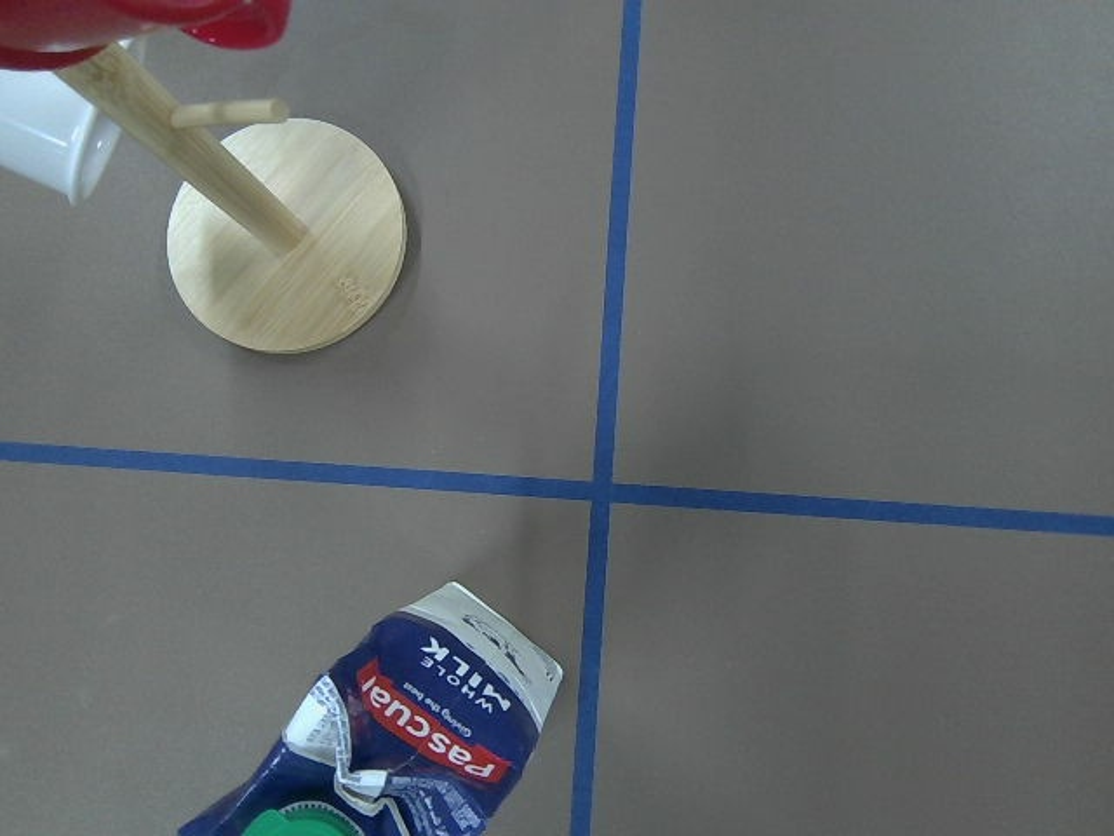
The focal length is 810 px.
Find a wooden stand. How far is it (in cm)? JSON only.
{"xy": [288, 218], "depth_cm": 40.2}
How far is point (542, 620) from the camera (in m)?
0.408
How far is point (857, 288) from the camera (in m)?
0.418
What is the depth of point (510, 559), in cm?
41.2
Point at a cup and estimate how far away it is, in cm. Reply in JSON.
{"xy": [56, 138], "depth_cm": 30.0}
